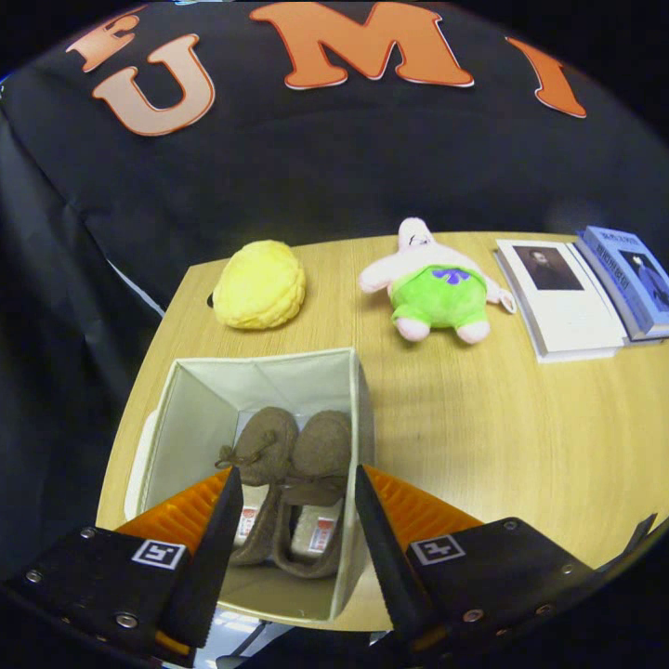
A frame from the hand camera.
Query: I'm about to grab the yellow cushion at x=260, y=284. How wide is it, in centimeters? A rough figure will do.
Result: 14
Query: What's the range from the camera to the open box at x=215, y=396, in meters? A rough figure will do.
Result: 0.36
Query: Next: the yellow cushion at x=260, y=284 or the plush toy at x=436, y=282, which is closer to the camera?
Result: plush toy
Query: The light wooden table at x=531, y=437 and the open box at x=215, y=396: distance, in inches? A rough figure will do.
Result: 16
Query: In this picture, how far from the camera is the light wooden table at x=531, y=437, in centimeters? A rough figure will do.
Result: 29
